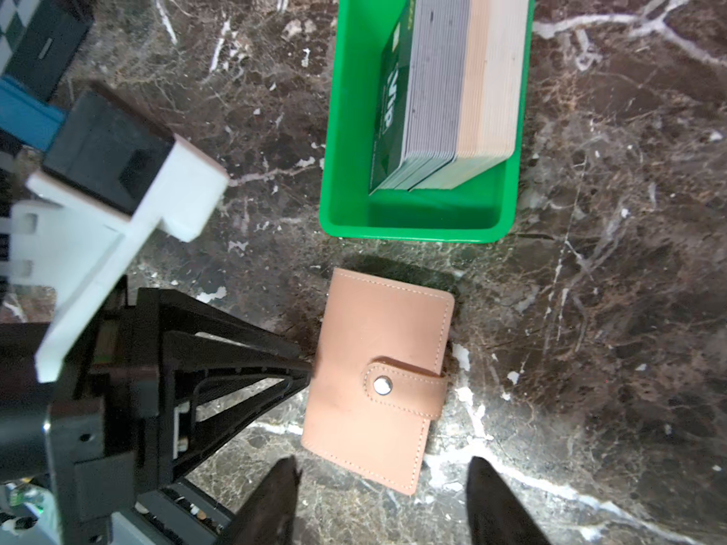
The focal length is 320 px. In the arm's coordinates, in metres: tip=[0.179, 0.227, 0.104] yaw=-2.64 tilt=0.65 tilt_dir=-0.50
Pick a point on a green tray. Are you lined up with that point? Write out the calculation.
Green tray: pixel (414, 230)
Spot straight below the gripper: (432, 406)
Error right in the image ~ -0.002 m
Error up in the image ~ 0.082 m
Image right, in the arm's axes = (cos(yaw), sin(yaw)) = (cos(-2.64), sin(-2.64)) = (-0.877, -0.481)
Image up, in the arm's axes = (-sin(yaw), cos(yaw)) = (0.481, -0.877)
Move = error right * image right + error up * image up = -0.002 * (-0.877, -0.481) + 0.082 * (0.481, -0.877) = (0.041, -0.071) m
Target = tip + move = (0.179, 0.227) + (0.041, -0.071) = (0.220, 0.156) m
Distance to move = sqrt(0.041**2 + (-0.071)**2) = 0.082 m
Lined up (within 0.02 m)? 0.082 >= 0.02, so no
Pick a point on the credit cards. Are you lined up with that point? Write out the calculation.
Credit cards: pixel (444, 98)
Spot straight below the gripper: (432, 406)
Error right in the image ~ 0.014 m
Error up in the image ~ 0.136 m
Image right, in the arm's axes = (cos(yaw), sin(yaw)) = (cos(-2.64), sin(-2.64)) = (-0.877, -0.481)
Image up, in the arm's axes = (-sin(yaw), cos(yaw)) = (0.481, -0.877)
Move = error right * image right + error up * image up = 0.014 * (-0.877, -0.481) + 0.136 * (0.481, -0.877) = (0.053, -0.126) m
Target = tip + move = (0.179, 0.227) + (0.053, -0.126) = (0.232, 0.101) m
Distance to move = sqrt(0.053**2 + (-0.126)**2) = 0.137 m
Lined up (within 0.02 m)? 0.137 >= 0.02, so no
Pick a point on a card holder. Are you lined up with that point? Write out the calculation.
Card holder: pixel (360, 343)
Spot straight below the gripper: (432, 406)
Error right in the image ~ -0.042 m
Error up in the image ~ 0.029 m
Image right, in the arm's axes = (cos(yaw), sin(yaw)) = (cos(-2.64), sin(-2.64)) = (-0.877, -0.481)
Image up, in the arm's axes = (-sin(yaw), cos(yaw)) = (0.481, -0.877)
Move = error right * image right + error up * image up = -0.042 * (-0.877, -0.481) + 0.029 * (0.481, -0.877) = (0.051, -0.005) m
Target = tip + move = (0.179, 0.227) + (0.051, -0.005) = (0.230, 0.222) m
Distance to move = sqrt(0.051**2 + (-0.005)**2) = 0.051 m
Lined up (within 0.02 m)? 0.051 >= 0.02, so no
